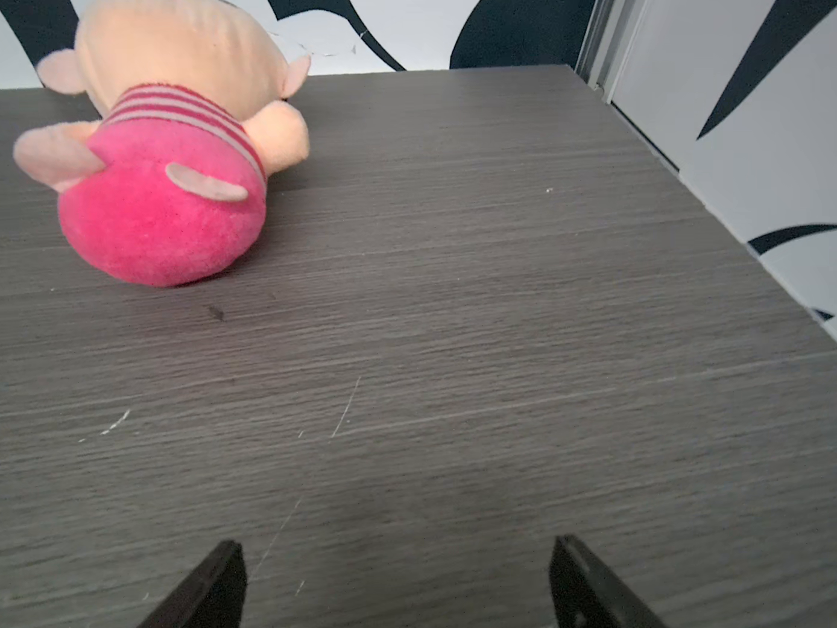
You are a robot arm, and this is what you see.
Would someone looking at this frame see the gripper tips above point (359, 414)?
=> No.
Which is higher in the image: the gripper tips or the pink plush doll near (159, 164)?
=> The pink plush doll near (159, 164).
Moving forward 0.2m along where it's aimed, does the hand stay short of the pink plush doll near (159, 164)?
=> No.
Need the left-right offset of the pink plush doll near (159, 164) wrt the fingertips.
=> Left: 0.095m.
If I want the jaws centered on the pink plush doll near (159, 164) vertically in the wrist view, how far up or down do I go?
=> Up: 0.067m.
